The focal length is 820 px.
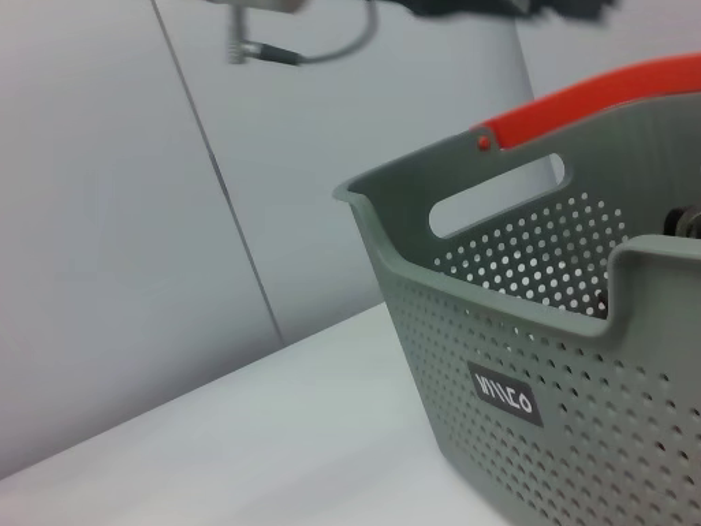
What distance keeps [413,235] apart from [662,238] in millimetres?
309

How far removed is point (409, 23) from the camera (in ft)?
2.90

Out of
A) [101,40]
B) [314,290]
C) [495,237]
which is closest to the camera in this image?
[495,237]

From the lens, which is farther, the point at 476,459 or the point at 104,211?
the point at 104,211

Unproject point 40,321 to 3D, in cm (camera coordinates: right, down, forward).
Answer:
(-30.4, 5.8, 80.8)

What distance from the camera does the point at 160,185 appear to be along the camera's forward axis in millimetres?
827

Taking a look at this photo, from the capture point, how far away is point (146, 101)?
80.6 cm

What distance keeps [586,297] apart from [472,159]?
0.14 meters

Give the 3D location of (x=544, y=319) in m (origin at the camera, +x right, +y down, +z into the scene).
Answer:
(0.076, 0.022, 0.326)

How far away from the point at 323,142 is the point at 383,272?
418 mm

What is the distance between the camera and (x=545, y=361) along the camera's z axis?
0.35 m

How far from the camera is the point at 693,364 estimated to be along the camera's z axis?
0.27 metres

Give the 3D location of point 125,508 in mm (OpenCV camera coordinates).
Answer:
(-175, 191, 644)

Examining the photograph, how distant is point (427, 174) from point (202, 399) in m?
0.36

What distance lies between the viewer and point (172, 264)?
0.85m

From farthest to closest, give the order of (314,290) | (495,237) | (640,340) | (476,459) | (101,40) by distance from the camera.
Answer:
(314,290), (101,40), (495,237), (476,459), (640,340)

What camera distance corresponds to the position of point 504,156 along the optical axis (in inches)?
23.01

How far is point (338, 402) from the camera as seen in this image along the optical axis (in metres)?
0.70

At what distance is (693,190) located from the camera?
0.59m

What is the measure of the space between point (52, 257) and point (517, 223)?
0.46 meters

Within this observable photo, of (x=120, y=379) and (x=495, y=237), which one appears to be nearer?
(x=495, y=237)

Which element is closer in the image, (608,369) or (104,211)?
(608,369)

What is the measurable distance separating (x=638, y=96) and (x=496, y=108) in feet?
1.17
